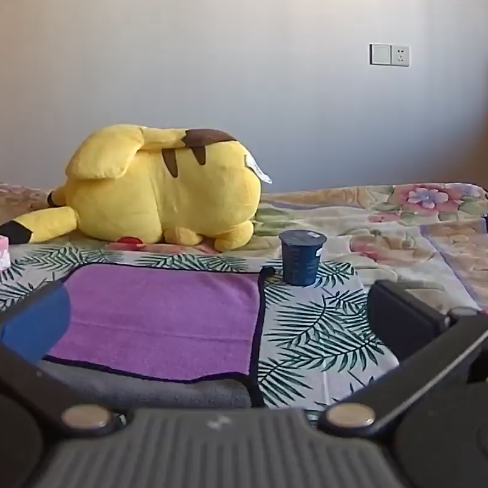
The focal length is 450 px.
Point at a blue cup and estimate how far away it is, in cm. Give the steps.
Pixel: (302, 258)
Edge pixels: (281, 255), (320, 261)
Size in pixels = √((320 - 281)² + (261 - 255)²) = 39 px
Actual size ≈ 5.5 cm
Depth = focal length · actual size / size in pixels = 450 · 5.5 / 39 = 63.5 cm
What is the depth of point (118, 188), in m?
0.812
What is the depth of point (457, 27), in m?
1.621
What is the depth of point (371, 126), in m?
1.758
